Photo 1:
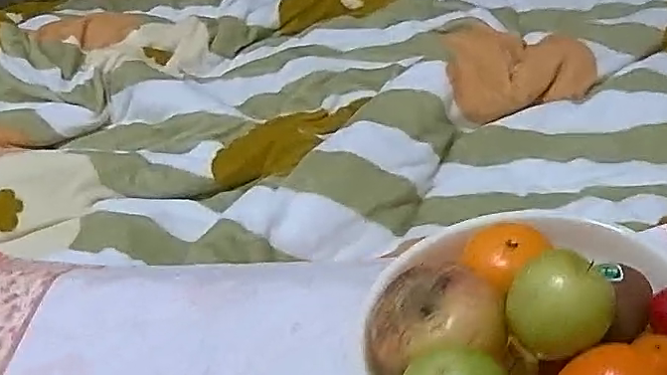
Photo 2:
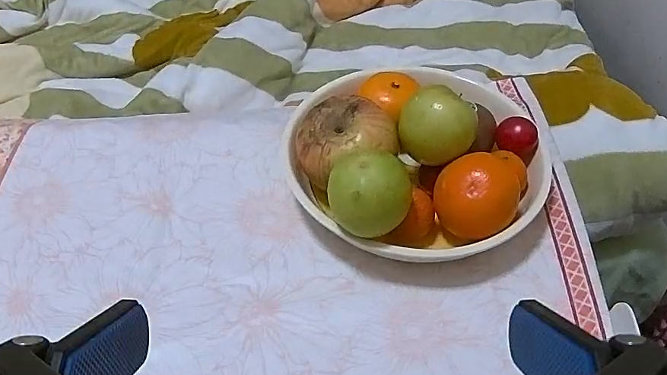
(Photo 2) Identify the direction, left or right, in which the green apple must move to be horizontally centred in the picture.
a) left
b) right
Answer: a) left
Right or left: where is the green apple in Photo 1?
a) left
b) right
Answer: b) right
